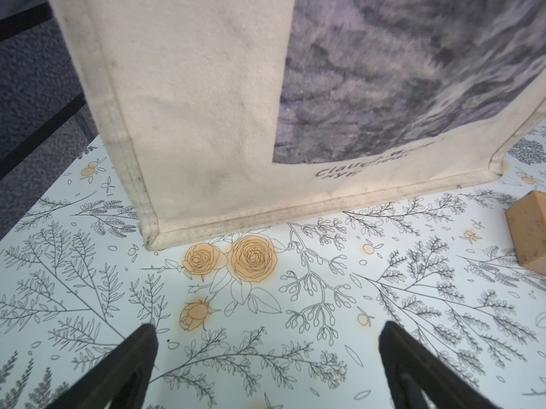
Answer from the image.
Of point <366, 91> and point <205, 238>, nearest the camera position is point <366, 91>.
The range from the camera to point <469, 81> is 11.4cm.
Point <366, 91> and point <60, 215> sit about 26.0cm from each other.
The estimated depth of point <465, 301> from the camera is 17.7cm.
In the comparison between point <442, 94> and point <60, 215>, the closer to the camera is point <442, 94>.
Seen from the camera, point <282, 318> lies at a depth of 16.2cm.
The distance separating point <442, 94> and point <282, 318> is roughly 15.3cm.
